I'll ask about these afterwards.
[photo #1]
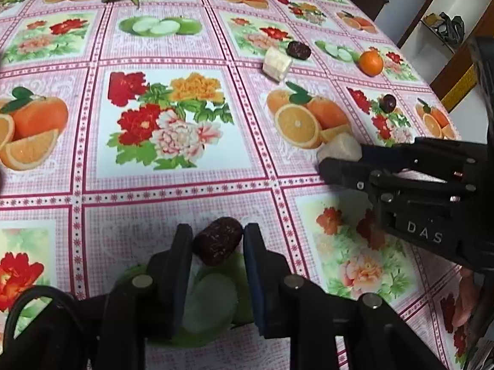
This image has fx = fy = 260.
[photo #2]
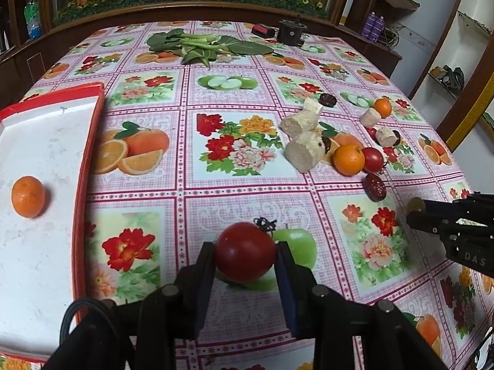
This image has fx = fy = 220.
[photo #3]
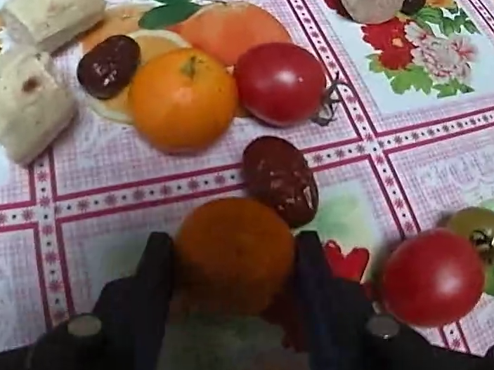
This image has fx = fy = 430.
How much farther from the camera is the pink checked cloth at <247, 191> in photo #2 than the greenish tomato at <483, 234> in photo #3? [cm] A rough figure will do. 7 centimeters
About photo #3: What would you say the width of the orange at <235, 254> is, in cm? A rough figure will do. 3 centimeters
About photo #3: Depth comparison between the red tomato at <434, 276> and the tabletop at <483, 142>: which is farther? The tabletop
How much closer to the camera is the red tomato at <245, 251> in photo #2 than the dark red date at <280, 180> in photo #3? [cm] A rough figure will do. 3 centimeters
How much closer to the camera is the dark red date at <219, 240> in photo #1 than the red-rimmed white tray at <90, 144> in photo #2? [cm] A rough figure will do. 5 centimeters
